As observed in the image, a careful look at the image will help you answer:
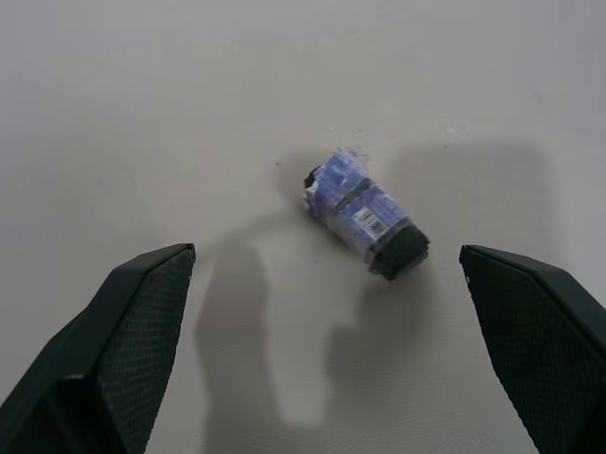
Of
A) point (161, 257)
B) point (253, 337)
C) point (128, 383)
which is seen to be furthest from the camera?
point (253, 337)

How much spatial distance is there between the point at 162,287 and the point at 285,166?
0.203ft

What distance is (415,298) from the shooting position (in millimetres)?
110

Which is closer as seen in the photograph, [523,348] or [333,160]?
[523,348]

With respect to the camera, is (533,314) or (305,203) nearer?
(533,314)

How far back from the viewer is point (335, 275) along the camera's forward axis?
0.115 meters

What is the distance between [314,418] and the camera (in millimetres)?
102

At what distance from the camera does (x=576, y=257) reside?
11.2cm

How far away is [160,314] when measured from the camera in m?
0.078

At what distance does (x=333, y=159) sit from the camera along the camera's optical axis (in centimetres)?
11.0

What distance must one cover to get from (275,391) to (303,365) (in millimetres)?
10

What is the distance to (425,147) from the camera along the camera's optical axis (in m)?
0.126

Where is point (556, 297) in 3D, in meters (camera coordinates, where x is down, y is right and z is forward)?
(0.012, 0.044, 0.067)

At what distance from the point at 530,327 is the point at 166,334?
7.2cm

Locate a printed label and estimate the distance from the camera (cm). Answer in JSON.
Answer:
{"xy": [365, 214], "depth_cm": 10.4}

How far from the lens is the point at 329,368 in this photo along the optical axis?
106 millimetres

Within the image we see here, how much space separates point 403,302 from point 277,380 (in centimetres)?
4.1

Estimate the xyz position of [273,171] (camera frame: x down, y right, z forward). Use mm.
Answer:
(-18, -10, 127)
